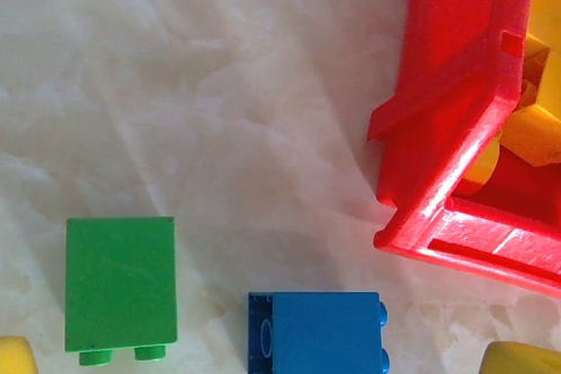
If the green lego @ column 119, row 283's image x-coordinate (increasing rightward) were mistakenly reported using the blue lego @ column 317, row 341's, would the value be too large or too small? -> too large
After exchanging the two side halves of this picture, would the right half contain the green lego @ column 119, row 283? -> yes
